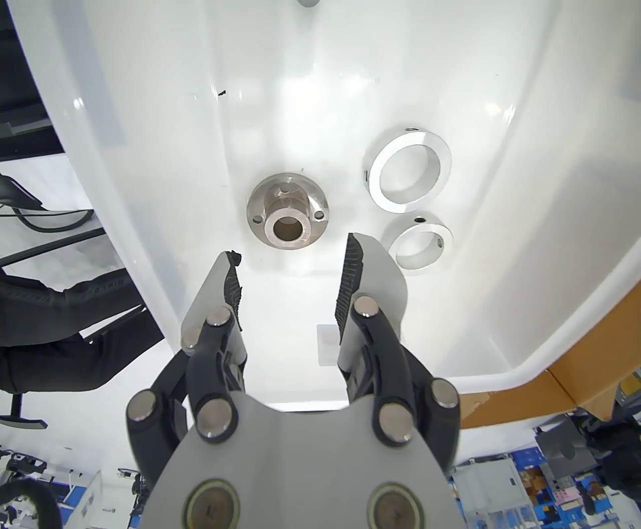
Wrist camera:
Confirm or deny: the flanged hub is wider than 0.9 inches.
Answer:
Yes
What's the distance from my viewpoint to the white tray?
Answer:
6.8 inches
What's the length of the vector from the white tray at column 551, row 300 to the flanged hub at column 287, row 212?
Answer:
8.4 inches
Could you estimate how far the flanged hub is from the camera?
Answer:
5.9 inches
